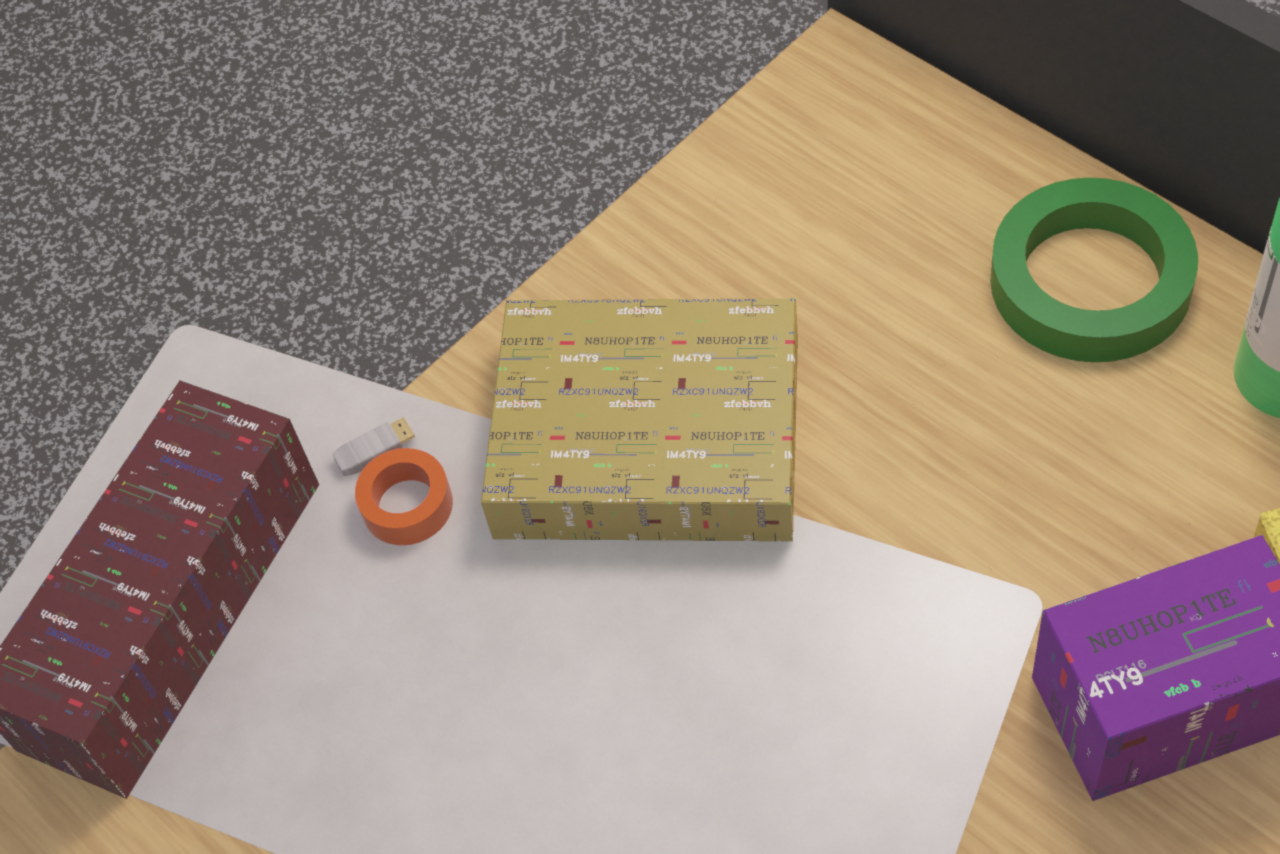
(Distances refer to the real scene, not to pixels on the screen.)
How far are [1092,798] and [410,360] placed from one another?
117.0 centimetres

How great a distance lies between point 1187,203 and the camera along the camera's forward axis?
1.132 m

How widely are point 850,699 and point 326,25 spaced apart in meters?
1.492

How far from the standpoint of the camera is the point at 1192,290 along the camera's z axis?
106.8cm

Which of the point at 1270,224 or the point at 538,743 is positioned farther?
the point at 1270,224

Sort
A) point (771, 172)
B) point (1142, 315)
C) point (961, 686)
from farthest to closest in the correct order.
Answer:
point (771, 172)
point (1142, 315)
point (961, 686)

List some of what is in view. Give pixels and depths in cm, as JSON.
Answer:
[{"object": "box", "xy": [644, 421], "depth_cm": 103.0}]

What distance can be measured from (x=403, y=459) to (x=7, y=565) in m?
0.978

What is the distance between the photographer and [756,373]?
1.040 m

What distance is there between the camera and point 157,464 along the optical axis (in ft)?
3.317

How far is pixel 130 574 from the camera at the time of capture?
97.6 centimetres

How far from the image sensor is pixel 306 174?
84.04 inches

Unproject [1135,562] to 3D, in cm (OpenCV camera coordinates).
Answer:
(25.5, 7.0, 100.2)

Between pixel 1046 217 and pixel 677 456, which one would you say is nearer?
pixel 677 456

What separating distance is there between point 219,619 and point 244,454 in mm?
88

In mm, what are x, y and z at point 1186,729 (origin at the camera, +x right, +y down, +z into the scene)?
(251, 139, 895)

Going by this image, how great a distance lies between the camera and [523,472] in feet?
3.346

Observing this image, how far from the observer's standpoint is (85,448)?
1.963 m
